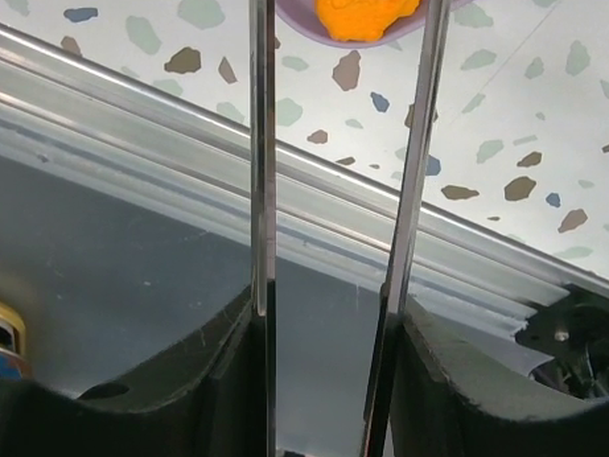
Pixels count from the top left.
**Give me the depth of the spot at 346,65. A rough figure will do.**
22 cm

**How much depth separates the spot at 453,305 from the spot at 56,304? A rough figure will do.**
9 cm

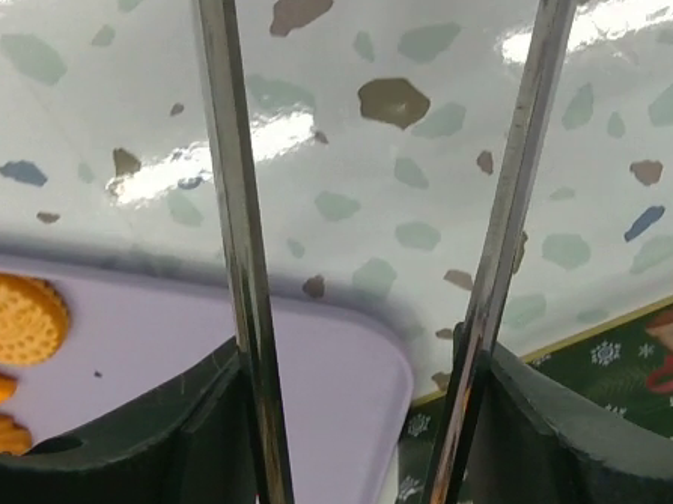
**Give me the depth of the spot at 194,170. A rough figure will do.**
20 cm

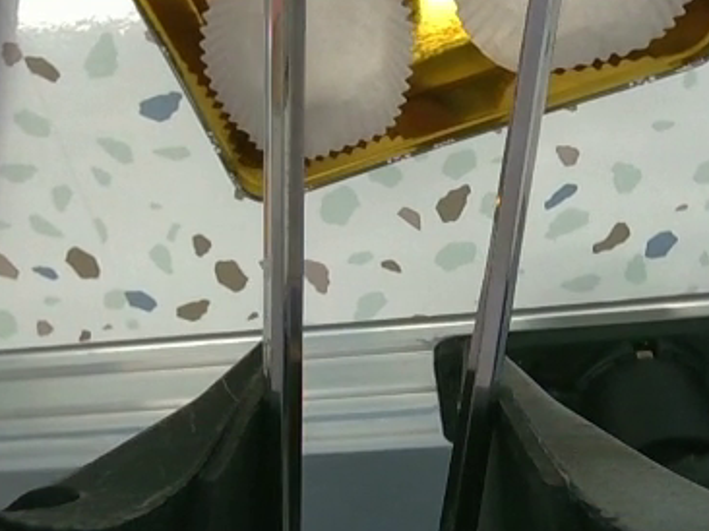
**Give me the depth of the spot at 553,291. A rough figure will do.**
36 cm

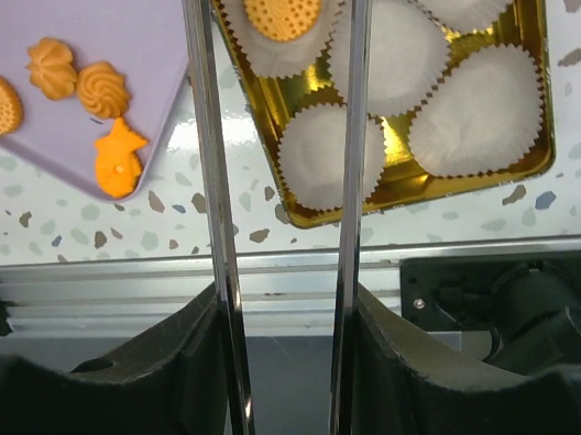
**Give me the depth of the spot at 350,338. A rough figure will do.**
11 cm

